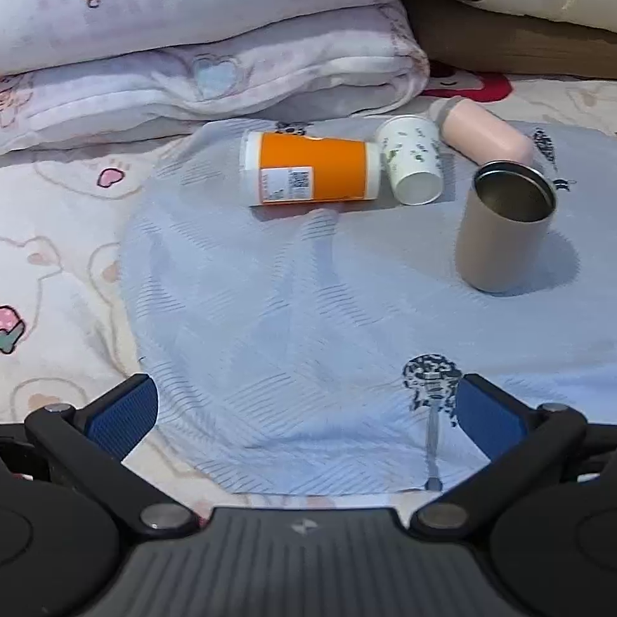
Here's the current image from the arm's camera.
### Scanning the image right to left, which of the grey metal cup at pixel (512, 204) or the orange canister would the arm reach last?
the orange canister

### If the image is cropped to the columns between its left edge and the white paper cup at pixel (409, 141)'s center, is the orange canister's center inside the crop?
yes

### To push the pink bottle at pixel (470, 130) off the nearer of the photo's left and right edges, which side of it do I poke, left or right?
left

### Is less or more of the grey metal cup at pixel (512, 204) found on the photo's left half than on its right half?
less

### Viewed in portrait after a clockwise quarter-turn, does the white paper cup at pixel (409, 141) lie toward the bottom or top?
bottom

